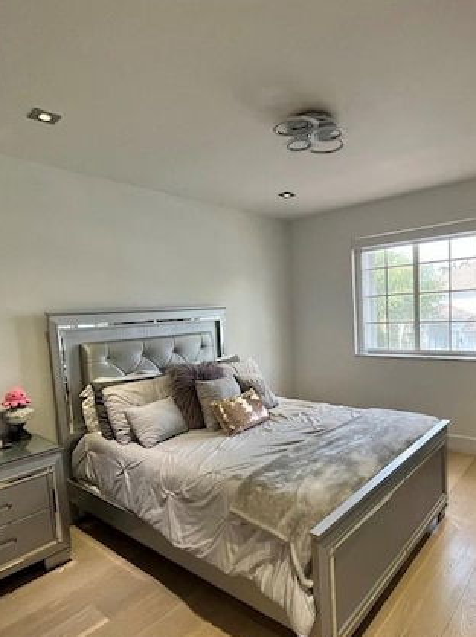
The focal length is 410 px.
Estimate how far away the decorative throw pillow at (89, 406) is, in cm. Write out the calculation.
Endpoints: (86, 385), (95, 433)
Actual span ≈ 33.7 cm
Span in pixels = √((95 - 86)² + (433 - 385)²) = 49 px
Distance from the camera = focal length × actual span / span in pixels = 410 × 33.7 / 49 = 282.0 cm
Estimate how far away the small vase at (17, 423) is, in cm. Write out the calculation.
Endpoints: (17, 407), (17, 442)
Actual span ≈ 21.6 cm
Span in pixels = 442 - 407 = 35 px
Distance from the camera = focal length × actual span / span in pixels = 410 × 21.6 / 35 = 253.0 cm
